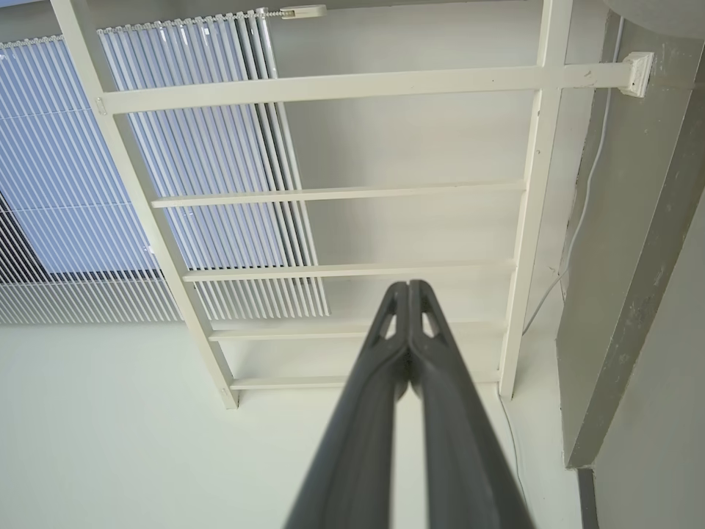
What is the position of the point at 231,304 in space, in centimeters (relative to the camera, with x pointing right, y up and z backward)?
(-36.2, -12.3, -114.0)

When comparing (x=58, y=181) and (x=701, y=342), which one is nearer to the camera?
(x=701, y=342)

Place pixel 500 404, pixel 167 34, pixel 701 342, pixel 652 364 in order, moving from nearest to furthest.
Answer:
1. pixel 701 342
2. pixel 652 364
3. pixel 167 34
4. pixel 500 404

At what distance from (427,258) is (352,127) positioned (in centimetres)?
43.9

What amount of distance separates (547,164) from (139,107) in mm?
798

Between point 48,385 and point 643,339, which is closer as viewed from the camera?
point 643,339

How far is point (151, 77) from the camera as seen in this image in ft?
2.836

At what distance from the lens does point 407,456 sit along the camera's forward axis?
3.294 feet

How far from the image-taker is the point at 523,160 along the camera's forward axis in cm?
89.8

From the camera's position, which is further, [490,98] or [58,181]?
[58,181]

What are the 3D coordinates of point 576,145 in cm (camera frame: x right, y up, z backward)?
(55.6, 29.6, -82.8)

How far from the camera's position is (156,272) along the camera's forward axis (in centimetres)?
124.8

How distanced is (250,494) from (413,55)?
1.262 m

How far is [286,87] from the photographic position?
67.1 cm

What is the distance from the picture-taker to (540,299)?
3.268 feet

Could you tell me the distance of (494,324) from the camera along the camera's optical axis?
912mm

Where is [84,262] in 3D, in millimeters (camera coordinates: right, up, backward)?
(-878, 6, -1274)

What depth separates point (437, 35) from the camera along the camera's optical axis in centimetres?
79.9

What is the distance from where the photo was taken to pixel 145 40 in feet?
2.698

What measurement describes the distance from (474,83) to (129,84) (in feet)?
2.576

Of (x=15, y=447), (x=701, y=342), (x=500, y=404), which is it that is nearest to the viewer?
(x=701, y=342)

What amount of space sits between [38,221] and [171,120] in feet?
2.207

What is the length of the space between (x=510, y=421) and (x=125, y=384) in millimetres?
1238
